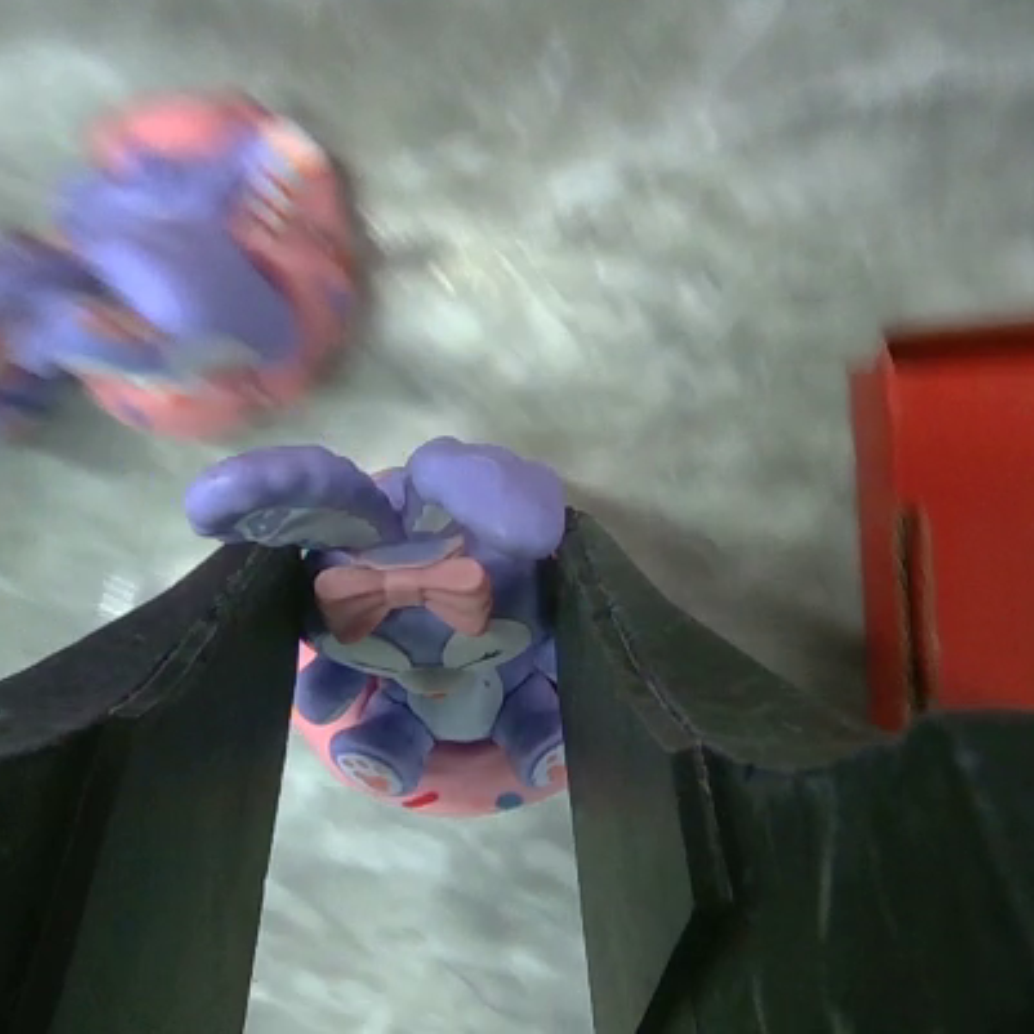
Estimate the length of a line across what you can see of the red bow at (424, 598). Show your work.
True size ≈ 2.2 cm
Edge pixels: (321, 603), (491, 595)
Size in pixels = √((491 − 321)² + (603 − 595)²) = 170 px
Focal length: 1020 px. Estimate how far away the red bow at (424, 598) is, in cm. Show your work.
Depth = focal length × true size ÷ size in pixels = 1020 × 2.2 ÷ 170 = 13.2 cm
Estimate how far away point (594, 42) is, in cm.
18.8
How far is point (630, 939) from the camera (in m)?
0.065
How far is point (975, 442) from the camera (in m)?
0.151
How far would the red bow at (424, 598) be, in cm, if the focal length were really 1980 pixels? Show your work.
Depth = focal length × true size ÷ size in pixels = 1980 × 2.2 ÷ 170 = 25.6 cm
